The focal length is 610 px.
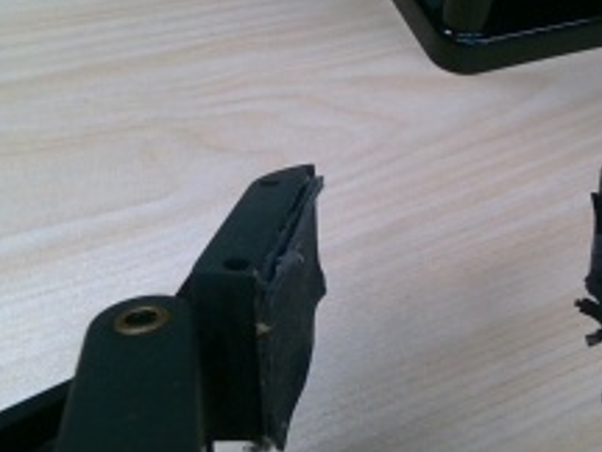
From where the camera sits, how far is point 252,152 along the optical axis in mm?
184

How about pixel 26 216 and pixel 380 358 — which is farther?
pixel 26 216

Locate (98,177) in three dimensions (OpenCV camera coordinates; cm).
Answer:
(-5.5, -1.4, 18.1)

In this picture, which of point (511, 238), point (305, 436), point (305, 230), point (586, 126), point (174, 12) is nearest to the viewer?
point (305, 230)

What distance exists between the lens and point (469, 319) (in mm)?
150

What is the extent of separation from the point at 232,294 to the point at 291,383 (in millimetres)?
20

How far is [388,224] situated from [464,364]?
0.143 ft

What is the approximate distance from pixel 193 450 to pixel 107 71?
0.570ft

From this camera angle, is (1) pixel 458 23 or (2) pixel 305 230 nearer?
(2) pixel 305 230

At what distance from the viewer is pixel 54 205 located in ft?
0.578

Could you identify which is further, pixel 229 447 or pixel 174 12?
pixel 174 12

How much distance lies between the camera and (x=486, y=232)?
0.537 feet

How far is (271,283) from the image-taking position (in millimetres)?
77

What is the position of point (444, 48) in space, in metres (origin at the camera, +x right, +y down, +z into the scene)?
(0.048, -0.059, 0.195)

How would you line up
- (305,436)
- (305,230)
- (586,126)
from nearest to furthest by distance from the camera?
(305,230)
(305,436)
(586,126)

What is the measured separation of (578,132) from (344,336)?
0.336 feet

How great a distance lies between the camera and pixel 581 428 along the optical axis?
133mm

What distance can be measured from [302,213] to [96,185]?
106mm

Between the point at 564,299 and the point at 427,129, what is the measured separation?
67mm

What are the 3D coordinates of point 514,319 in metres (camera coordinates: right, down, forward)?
(0.054, 0.024, 0.149)

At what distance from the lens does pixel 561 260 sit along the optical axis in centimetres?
15.7

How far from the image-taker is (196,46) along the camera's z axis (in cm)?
21.2

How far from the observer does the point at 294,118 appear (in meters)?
0.191
